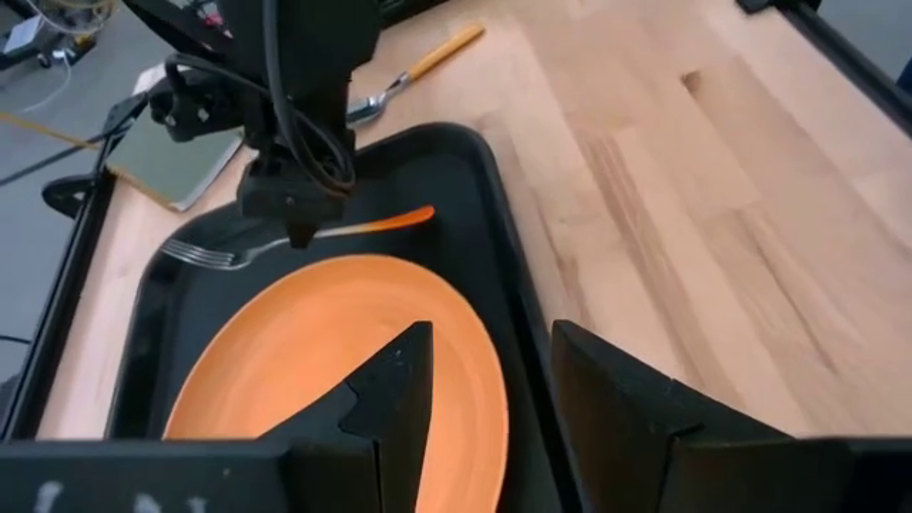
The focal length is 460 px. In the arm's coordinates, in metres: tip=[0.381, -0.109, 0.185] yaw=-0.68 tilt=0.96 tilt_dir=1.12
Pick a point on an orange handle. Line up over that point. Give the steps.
Orange handle: pixel (392, 221)
Going straight down, the gripper lands at: (585, 465)
Offset right in the image ≈ -0.126 m
Offset up in the image ≈ 0.193 m
Image right, in the arm's axes = (cos(yaw), sin(yaw)) = (cos(-0.68), sin(-0.68)) = (0.778, -0.629)
Image up, in the arm's axes = (-sin(yaw), cos(yaw)) = (0.629, 0.778)
Move = offset right · image right + offset up · image up = -0.126 · (0.778, -0.629) + 0.193 · (0.629, 0.778) = (0.023, 0.229) m
New position = tip + move = (0.381, -0.109) + (0.023, 0.229) = (0.404, 0.120) m
Distance to move = √(0.023² + 0.229²) = 0.230 m
Lined up to begin with (within 0.02 m)? 0.230 ≥ 0.02, so no
